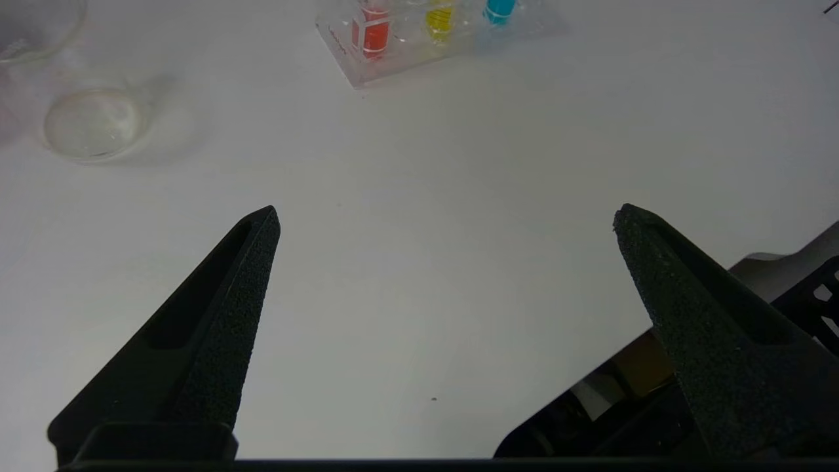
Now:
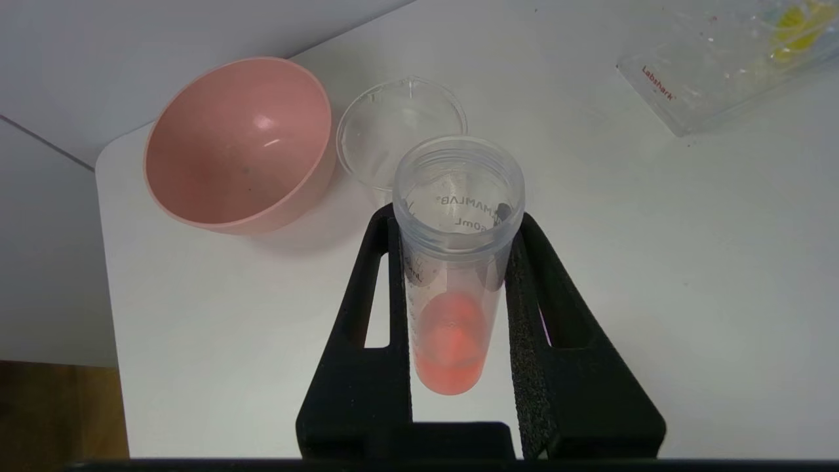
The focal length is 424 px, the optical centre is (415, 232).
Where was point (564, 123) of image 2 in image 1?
[262, 64]
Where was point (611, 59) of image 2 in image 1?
[316, 19]
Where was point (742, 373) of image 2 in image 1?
[373, 276]
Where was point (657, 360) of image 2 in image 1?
[306, 267]
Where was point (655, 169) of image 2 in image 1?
[334, 112]
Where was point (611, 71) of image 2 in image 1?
[314, 28]
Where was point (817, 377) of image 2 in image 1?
[425, 277]
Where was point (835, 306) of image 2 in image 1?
[447, 225]
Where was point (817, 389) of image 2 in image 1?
[424, 286]
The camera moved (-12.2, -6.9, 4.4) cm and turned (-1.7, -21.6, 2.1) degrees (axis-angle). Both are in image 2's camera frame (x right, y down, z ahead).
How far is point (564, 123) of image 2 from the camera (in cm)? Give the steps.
In image 1: (262, 64)
Lens distortion: small
With the camera's turn undone = (262, 64) rotated by (1.7, 21.6, -2.1) degrees = (421, 63)
Disparity in x = 421 − 564 = -143 px
Pixels from centre = 421 − 415 = 6 px
Depth = (focal length × move right − pixels from centre × move ahead) / disparity = (424 × (-12.2) − 6 × 4.4) / (-143) = (-5172.8 − 26.4) / (-143) = -5199.2 / (-143) = 36.4 cm
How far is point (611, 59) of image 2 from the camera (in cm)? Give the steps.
In image 1: (316, 19)
Lens distortion: small
With the camera's turn undone = (316, 19) rotated by (1.7, 21.6, -2.1) degrees = (470, 8)
Disparity in x = 470 − 611 = -141 px
Pixels from centre = 470 − 415 = 55 px
Depth = (focal length × move right − pixels from centre × move ahead) / disparity = (424 × (-12.2) − 55 × 4.4) / (-141) = (-5172.8 − 242) / (-141) = -5414.8 / (-141) = 38.4 cm
